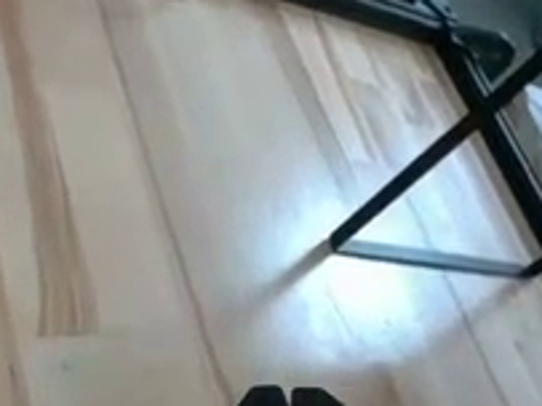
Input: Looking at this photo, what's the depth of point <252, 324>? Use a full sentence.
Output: In this image, the depth of point <252, 324> is roughly 444 millimetres.
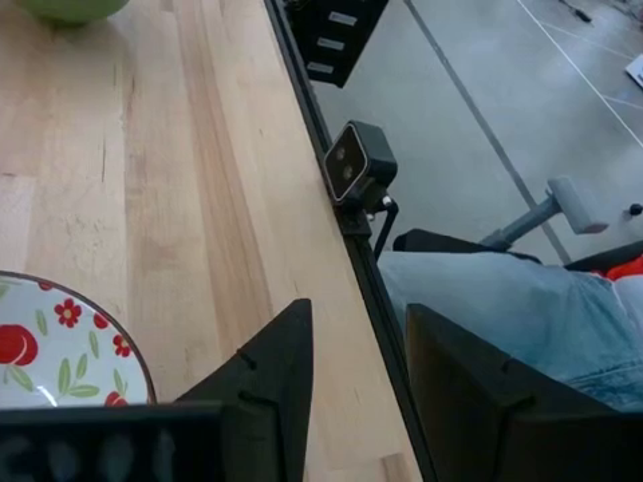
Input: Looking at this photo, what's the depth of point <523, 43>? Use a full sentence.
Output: In this image, the depth of point <523, 43> is roughly 3116 millimetres.
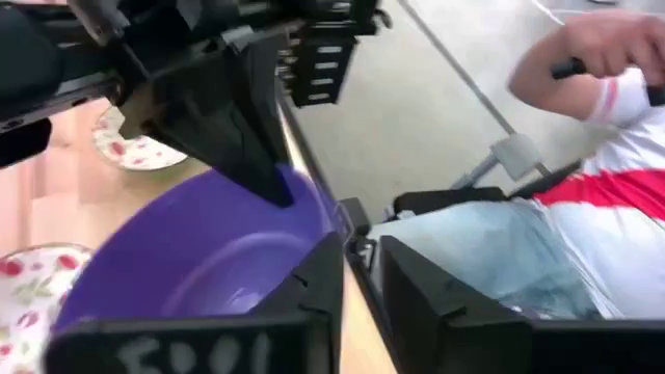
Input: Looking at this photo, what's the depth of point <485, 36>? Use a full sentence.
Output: In this image, the depth of point <485, 36> is roughly 2464 millimetres.
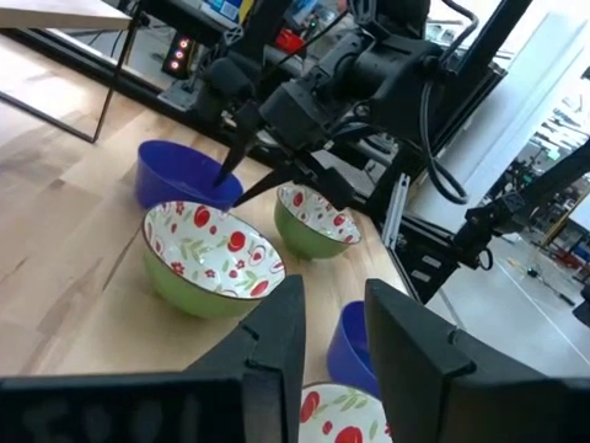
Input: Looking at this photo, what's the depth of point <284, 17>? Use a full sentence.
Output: In this image, the depth of point <284, 17> is roughly 614 millimetres.
